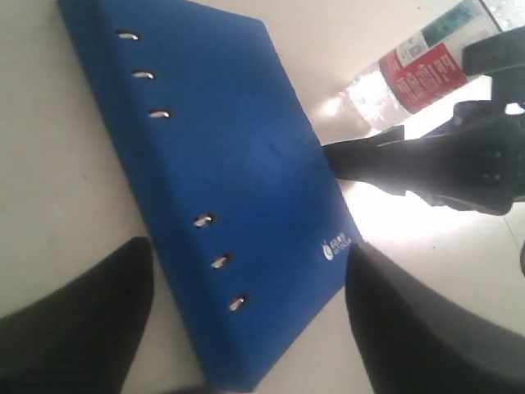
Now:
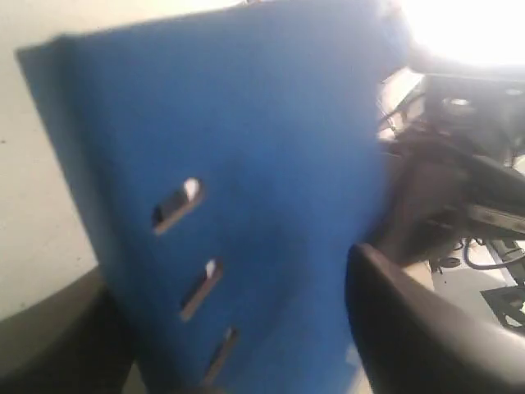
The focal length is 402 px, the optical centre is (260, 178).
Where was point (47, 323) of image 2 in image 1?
on the gripper
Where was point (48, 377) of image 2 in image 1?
on the gripper
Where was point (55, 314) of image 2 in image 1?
on the gripper
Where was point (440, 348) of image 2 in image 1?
on the gripper
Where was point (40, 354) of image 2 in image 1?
on the gripper
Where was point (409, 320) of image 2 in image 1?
on the gripper
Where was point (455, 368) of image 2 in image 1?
on the gripper
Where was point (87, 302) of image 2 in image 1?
on the gripper
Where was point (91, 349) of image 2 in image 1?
on the gripper
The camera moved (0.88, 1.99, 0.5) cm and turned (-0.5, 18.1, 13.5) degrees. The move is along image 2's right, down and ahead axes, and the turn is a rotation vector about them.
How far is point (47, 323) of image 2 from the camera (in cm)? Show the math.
Same point in image 1: it moves with the camera, so can't triangulate
Depth ≈ 6.9 cm
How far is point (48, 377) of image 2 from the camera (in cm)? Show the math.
Same point in image 1: it moves with the camera, so can't triangulate
Depth ≈ 5.8 cm
